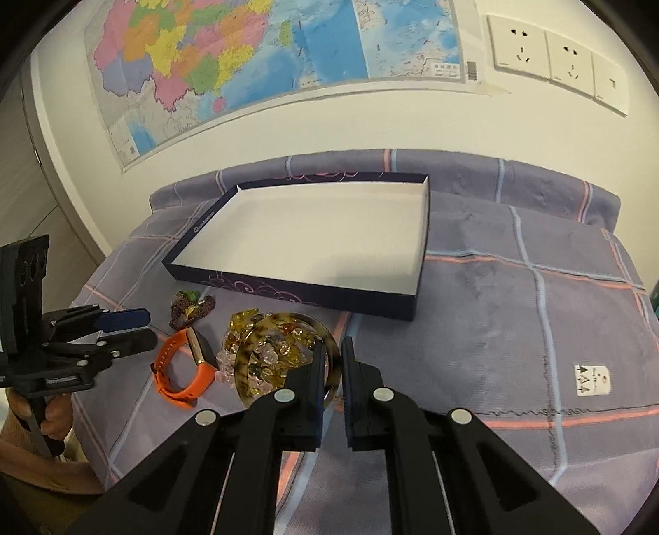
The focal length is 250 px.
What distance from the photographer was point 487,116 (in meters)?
0.24

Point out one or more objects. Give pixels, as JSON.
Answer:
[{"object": "map", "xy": [247, 61]}, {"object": "orange watch band", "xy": [182, 370]}, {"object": "white label", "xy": [594, 378]}, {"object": "tortoiseshell bangle", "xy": [243, 362]}]

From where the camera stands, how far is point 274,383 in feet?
0.42

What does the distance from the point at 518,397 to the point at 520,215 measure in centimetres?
21.7

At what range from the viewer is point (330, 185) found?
0.32 metres

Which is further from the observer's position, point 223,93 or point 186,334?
point 223,93

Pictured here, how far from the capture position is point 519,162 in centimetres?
25.8

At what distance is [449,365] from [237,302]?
197 millimetres

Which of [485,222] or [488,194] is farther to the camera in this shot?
[488,194]

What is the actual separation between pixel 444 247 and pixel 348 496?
0.734 feet

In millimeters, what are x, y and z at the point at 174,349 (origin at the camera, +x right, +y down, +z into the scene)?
(-152, 63, 207)

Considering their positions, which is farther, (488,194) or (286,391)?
(488,194)

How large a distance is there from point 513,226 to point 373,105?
24.9 centimetres

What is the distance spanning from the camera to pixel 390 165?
1.090ft

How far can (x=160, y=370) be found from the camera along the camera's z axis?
0.18m

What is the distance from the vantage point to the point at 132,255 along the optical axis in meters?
0.38

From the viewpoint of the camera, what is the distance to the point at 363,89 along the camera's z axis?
0.913ft

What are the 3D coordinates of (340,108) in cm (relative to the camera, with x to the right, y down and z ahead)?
(1.4, -26.3, 31.1)
